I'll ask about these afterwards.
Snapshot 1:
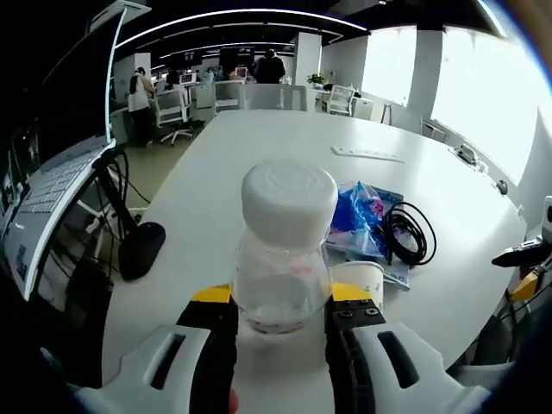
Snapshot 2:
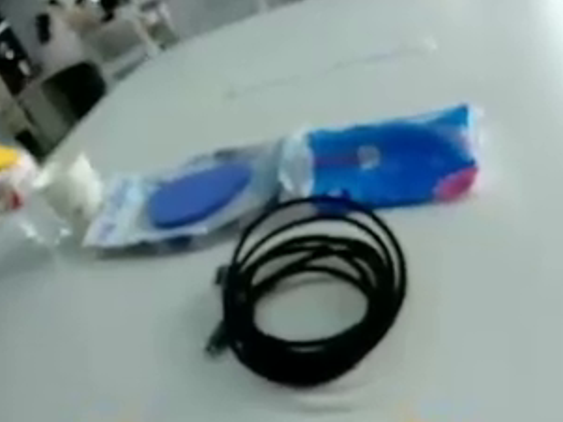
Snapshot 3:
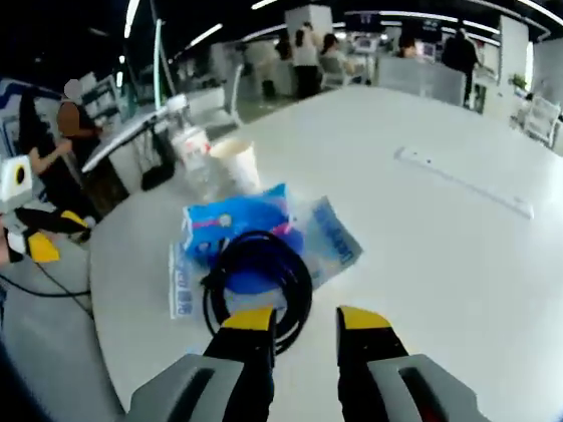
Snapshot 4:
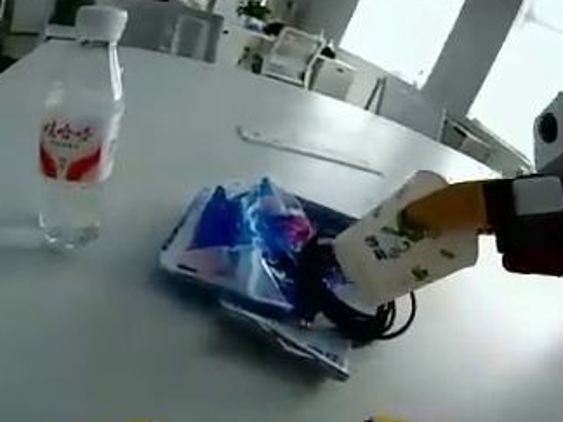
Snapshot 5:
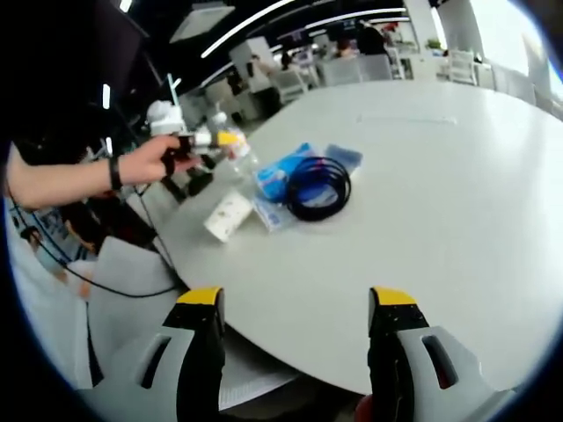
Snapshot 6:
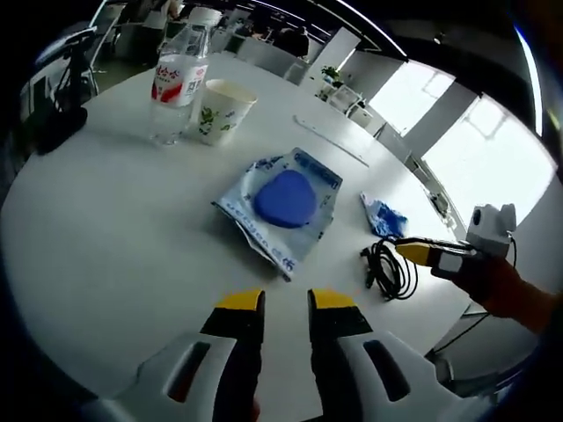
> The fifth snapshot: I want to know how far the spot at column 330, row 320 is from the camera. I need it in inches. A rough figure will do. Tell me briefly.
Maybe 7 inches.
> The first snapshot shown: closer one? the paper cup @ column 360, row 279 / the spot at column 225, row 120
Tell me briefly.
The nearer one is the paper cup @ column 360, row 279.
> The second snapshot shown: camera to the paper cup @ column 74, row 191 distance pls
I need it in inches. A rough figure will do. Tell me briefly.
Its depth is about 14 inches.
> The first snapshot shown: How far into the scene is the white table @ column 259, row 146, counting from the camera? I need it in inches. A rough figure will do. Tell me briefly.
Its depth is about 20 inches.
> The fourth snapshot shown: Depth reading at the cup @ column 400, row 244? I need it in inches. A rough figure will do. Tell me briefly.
Roughly 8 inches.
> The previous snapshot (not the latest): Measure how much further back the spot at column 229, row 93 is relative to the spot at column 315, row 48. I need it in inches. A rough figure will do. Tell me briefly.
That's about 44 inches.
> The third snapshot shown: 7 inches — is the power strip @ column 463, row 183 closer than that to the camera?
no
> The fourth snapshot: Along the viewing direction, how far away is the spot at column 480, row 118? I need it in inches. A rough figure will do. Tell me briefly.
Around 109 inches.
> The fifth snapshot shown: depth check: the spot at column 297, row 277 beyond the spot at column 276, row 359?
yes
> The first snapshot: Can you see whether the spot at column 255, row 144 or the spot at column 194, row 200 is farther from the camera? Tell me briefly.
The spot at column 255, row 144 is the more distant one.
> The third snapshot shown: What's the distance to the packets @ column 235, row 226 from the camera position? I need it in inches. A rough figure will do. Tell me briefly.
Around 10 inches.
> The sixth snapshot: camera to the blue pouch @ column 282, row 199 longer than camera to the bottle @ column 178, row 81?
yes
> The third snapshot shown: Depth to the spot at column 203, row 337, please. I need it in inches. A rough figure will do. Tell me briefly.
Roughly 7 inches from the viewpoint.
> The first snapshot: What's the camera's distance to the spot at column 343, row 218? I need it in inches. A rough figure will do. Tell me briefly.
About 9 inches from the camera.
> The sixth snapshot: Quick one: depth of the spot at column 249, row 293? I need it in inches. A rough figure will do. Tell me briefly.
The depth is 4 inches.
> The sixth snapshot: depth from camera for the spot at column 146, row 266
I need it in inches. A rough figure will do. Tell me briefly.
5 inches.
